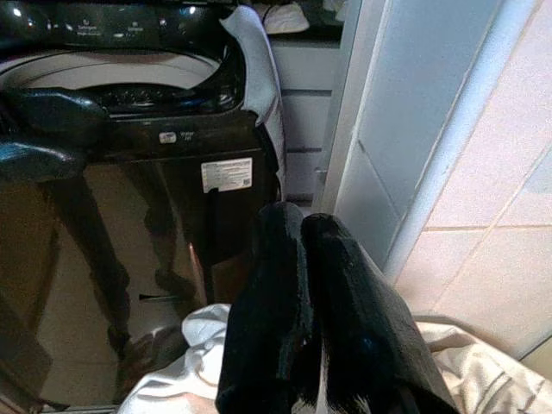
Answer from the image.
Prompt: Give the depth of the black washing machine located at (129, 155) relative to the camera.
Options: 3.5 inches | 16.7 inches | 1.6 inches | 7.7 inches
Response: 16.7 inches

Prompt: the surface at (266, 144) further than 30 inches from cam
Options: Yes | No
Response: No

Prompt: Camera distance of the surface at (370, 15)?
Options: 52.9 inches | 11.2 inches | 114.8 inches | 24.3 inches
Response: 11.2 inches

